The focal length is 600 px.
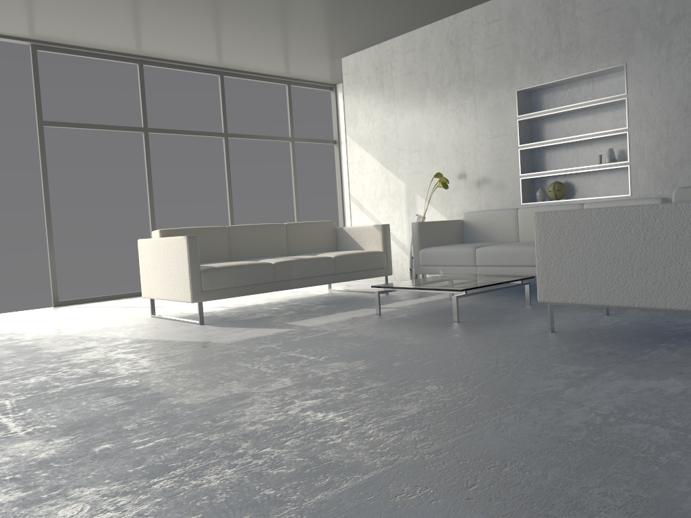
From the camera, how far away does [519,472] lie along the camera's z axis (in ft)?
4.41

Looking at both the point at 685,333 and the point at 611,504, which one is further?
the point at 685,333

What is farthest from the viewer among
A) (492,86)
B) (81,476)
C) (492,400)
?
(492,86)

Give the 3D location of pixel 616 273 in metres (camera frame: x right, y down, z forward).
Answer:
(1.18, 0.06, 2.61)

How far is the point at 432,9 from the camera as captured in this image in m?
5.41

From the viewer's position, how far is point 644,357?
7.61 ft

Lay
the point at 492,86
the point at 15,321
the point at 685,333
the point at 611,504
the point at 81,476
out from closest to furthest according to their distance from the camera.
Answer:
the point at 611,504 → the point at 81,476 → the point at 685,333 → the point at 15,321 → the point at 492,86

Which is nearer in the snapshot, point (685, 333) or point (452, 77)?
point (685, 333)

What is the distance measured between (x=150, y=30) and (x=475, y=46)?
2.98 meters

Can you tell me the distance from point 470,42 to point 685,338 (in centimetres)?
368

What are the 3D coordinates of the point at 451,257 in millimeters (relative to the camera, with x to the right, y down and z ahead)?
(840, -13, 4758)

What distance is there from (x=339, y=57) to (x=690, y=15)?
11.9ft

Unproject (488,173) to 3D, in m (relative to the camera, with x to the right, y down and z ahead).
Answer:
(1.30, -0.78, 5.43)

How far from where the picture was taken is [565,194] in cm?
503

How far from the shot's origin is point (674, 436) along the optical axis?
150 cm

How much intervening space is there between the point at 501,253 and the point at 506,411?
9.03ft

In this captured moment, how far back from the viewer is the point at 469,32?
546 centimetres

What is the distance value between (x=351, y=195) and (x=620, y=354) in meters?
4.67

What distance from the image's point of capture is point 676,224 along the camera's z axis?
2.41 meters

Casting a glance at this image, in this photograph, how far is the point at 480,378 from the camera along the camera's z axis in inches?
85.2

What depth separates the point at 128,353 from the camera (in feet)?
10.1

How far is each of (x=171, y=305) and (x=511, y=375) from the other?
373cm

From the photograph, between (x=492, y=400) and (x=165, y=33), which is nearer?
(x=492, y=400)
